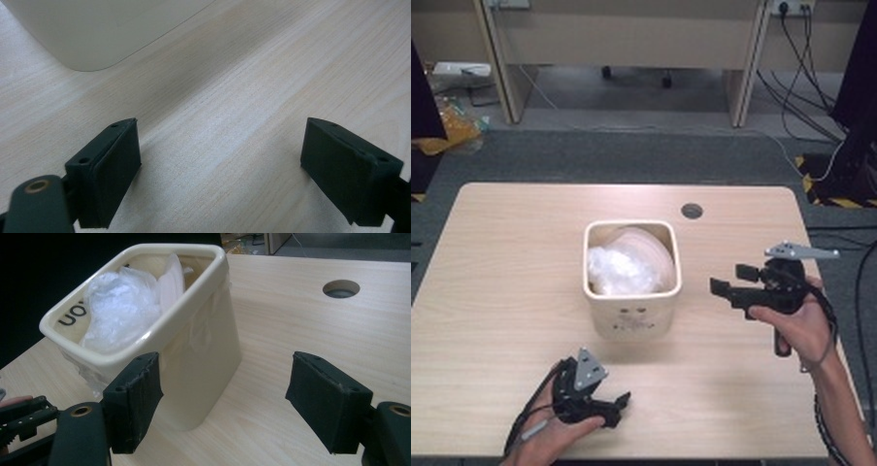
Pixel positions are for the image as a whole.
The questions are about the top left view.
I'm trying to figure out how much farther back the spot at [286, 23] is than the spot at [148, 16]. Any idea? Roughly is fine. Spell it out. Three centimetres
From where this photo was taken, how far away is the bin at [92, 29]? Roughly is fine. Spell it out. Eleven centimetres
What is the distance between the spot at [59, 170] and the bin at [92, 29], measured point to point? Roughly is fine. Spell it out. Seven centimetres
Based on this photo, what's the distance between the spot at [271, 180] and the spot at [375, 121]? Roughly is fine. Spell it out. Seven centimetres
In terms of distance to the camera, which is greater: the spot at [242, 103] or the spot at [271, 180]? The spot at [242, 103]
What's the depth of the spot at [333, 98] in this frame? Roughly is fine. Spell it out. Twelve centimetres
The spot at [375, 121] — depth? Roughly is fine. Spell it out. Twelve centimetres
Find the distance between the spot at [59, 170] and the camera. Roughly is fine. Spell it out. Ten centimetres
